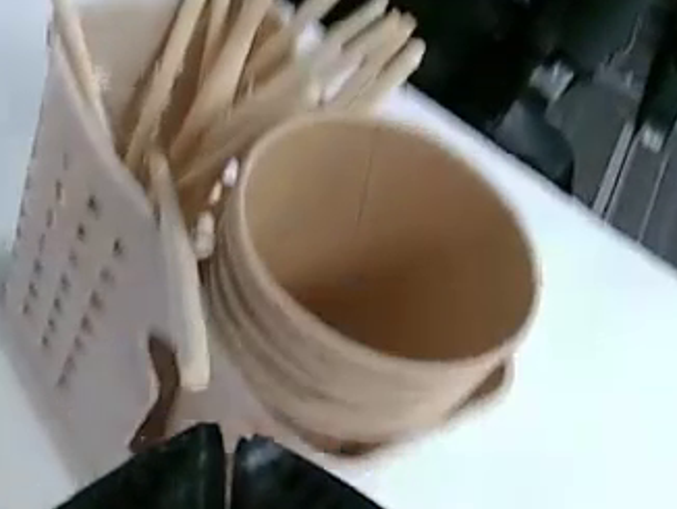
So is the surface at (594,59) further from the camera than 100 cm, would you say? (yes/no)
no
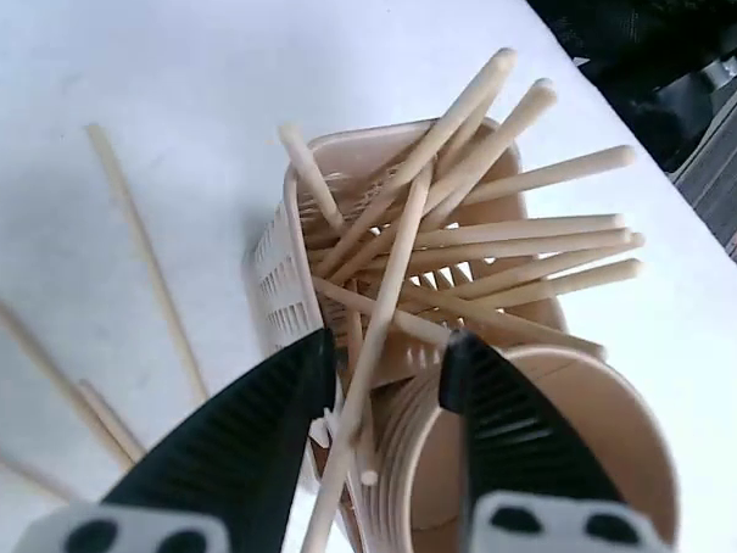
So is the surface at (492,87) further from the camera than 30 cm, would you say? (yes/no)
no
